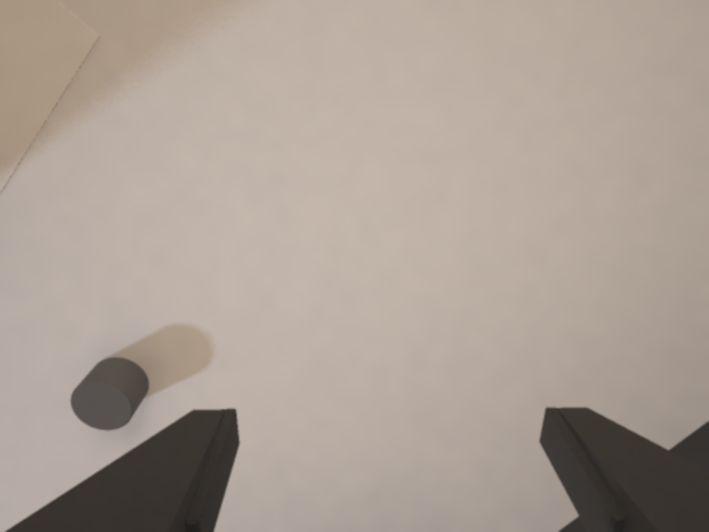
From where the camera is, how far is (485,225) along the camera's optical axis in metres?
0.209

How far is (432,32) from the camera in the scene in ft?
0.592

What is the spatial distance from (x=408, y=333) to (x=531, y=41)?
13.5 cm

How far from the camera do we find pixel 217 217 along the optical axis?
205mm

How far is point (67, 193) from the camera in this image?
200 mm

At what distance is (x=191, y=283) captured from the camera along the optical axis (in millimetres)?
216

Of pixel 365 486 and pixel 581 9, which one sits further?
pixel 365 486

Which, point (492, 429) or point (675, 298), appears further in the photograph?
point (492, 429)

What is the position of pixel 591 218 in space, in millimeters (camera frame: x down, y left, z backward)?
(-21, -105, -209)

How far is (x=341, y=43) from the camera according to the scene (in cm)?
18.1

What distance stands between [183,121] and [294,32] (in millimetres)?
56

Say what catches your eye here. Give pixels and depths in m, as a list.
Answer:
- cylinder (110, 394): 0.213 m

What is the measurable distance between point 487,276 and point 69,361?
206 mm

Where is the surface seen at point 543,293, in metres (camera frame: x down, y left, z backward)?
(0.013, -0.089, -0.222)

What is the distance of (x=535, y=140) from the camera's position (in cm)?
19.6

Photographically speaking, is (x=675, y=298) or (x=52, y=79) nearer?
(x=52, y=79)

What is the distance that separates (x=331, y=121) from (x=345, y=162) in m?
0.017

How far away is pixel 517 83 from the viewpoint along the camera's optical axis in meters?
0.188
